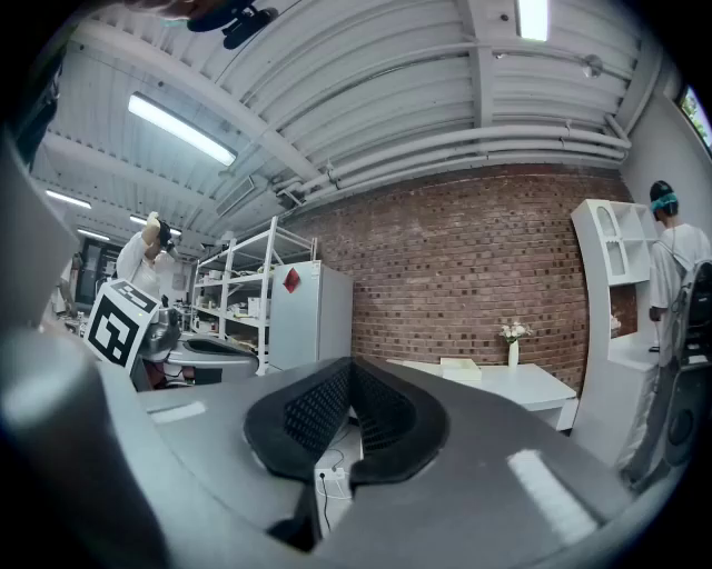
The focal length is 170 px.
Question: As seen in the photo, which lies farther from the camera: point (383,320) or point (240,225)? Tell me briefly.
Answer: Point (240,225).

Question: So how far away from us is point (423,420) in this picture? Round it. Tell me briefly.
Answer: Estimated at 5 cm.

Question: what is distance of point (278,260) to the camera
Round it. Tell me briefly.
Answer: Roughly 151 cm.

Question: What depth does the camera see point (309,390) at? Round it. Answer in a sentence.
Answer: It's roughly 7 cm from the lens.

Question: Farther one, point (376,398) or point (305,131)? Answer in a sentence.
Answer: Point (305,131) is farther.

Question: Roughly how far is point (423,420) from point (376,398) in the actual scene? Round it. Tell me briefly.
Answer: Just about 4 cm.

